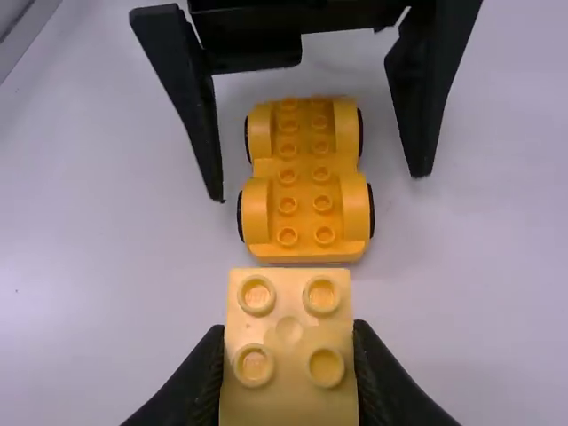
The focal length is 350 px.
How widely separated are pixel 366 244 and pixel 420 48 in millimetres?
89

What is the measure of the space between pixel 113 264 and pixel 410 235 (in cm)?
15.1

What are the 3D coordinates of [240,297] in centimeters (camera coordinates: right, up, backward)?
(-1.1, -2.0, -8.7)

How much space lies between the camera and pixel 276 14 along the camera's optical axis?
0.155 metres

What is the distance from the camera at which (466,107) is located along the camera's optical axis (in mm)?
204

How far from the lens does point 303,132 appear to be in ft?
0.573

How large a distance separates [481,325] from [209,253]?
0.420 feet

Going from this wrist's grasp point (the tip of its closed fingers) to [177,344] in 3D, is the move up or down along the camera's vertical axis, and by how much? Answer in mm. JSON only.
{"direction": "down", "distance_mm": 22}

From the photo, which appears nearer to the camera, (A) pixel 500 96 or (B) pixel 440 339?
(B) pixel 440 339

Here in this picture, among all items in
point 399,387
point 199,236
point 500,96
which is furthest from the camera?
point 500,96

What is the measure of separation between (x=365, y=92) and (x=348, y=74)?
21mm

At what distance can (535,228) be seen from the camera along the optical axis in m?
0.164

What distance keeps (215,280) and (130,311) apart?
0.043 metres

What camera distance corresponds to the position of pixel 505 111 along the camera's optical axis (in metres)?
0.200

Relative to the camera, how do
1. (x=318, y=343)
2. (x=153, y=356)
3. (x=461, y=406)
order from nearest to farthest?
(x=318, y=343)
(x=461, y=406)
(x=153, y=356)

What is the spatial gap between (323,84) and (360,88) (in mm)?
24

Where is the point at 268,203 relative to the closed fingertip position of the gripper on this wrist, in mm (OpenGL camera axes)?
(-8, 41, -56)

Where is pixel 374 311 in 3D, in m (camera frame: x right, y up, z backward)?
(0.040, -0.041, -0.153)

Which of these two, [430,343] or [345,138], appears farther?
[345,138]

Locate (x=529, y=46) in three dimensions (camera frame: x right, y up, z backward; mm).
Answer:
(159, 111, -224)

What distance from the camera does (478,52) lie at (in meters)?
0.226

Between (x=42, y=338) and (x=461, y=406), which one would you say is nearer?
(x=461, y=406)

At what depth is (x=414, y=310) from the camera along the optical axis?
15.2 cm

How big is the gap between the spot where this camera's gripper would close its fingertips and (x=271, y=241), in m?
0.062

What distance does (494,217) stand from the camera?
0.553 feet

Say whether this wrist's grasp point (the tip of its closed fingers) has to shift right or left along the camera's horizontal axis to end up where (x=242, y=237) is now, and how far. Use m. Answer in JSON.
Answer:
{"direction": "left", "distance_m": 0.020}

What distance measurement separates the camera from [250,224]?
0.485 ft
